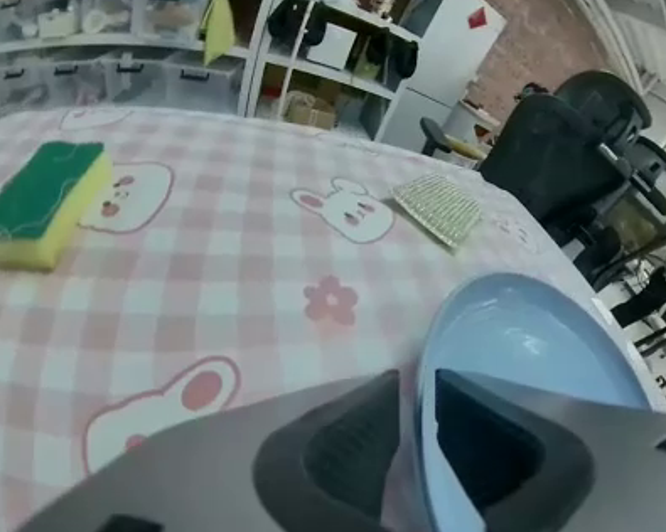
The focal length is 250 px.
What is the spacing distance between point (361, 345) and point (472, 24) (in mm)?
2145

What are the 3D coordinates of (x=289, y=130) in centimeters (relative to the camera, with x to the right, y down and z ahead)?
(-6.0, -16.3, 29.7)

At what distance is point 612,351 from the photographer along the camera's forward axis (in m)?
0.120

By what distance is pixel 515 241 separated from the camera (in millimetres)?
284

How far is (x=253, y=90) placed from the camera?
4.705 feet

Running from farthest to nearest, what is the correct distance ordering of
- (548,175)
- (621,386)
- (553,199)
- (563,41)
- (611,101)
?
(563,41), (553,199), (548,175), (611,101), (621,386)

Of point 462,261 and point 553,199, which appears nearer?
point 462,261

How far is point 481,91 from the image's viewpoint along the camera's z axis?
6.665 ft

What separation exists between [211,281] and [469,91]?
2.989m

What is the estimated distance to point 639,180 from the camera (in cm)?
43.7

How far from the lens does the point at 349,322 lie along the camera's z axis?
15.6 cm

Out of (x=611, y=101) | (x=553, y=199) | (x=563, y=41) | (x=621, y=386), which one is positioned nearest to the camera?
(x=621, y=386)

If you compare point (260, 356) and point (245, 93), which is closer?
point (260, 356)

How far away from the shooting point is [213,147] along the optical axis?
232mm

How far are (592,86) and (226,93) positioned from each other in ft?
5.846

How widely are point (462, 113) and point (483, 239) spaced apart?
8.061 feet

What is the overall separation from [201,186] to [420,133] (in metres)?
2.108

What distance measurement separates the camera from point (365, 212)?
0.755ft

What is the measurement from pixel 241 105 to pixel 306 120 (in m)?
0.423

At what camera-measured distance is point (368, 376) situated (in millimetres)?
136

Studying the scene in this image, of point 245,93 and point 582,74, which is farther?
point 245,93

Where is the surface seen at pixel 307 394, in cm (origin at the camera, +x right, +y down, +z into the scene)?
(-1.5, 6.4, 12.5)

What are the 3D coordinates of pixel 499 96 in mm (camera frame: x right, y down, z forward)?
(1744, -1926, 2066)
